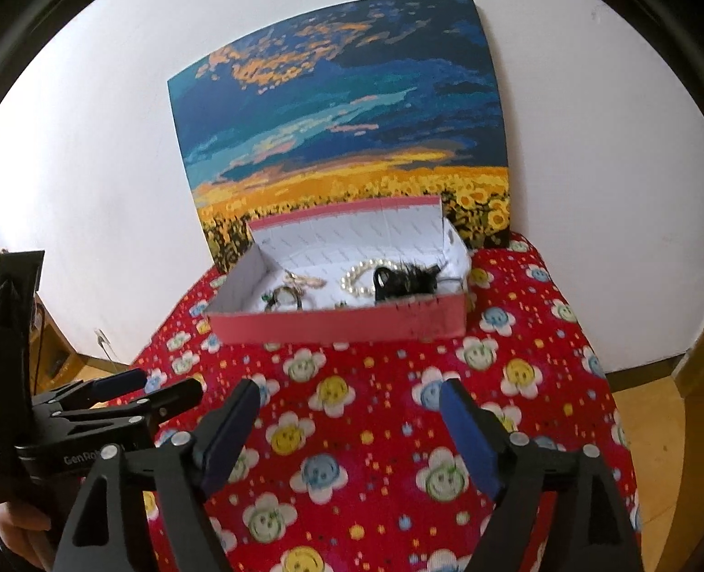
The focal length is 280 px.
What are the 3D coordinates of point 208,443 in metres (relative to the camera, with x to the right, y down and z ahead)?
(-0.042, 0.045, 0.064)

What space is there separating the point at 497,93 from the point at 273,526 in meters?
0.504

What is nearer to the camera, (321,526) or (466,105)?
(321,526)

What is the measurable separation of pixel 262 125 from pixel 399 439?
1.374 feet

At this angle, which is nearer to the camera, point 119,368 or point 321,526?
point 321,526

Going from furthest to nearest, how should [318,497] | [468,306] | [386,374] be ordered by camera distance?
[468,306] → [386,374] → [318,497]

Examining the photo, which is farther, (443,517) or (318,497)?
(318,497)

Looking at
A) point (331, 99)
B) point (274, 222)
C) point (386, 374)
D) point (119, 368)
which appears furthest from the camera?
point (119, 368)

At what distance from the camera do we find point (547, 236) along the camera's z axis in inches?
15.44

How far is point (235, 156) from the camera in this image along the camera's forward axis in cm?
37.5

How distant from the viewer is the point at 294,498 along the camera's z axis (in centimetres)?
15.1

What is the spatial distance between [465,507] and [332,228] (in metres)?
0.354

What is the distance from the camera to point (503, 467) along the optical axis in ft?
0.194

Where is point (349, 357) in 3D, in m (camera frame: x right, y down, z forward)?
(-0.003, 0.067, 0.257)

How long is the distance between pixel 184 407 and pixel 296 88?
0.392 meters

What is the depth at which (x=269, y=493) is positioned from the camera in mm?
155

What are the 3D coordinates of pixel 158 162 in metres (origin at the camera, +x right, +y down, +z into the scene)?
(-0.389, -0.262, 0.427)

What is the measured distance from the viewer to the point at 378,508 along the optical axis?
0.137m

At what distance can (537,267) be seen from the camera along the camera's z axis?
1.020 ft

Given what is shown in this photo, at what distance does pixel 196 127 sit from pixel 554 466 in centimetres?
53.9

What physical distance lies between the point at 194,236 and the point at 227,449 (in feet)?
1.840

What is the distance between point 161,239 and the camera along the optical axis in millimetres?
536

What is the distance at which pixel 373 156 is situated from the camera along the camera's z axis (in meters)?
0.347
